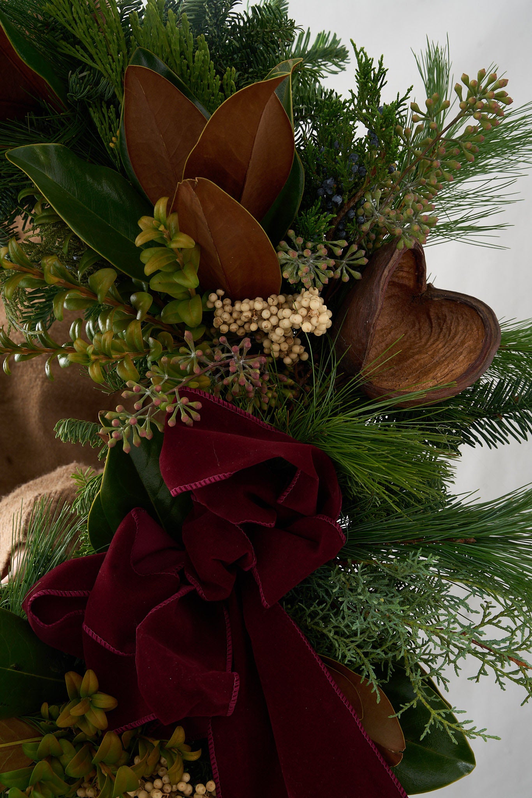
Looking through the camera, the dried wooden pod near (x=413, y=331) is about 53.2 centimetres away.
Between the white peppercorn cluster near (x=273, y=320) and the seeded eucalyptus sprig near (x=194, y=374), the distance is 6.0 centimetres.
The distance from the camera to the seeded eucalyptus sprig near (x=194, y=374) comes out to 47.8 centimetres.
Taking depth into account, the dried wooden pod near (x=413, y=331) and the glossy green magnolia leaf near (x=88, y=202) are 22.8 centimetres apart.
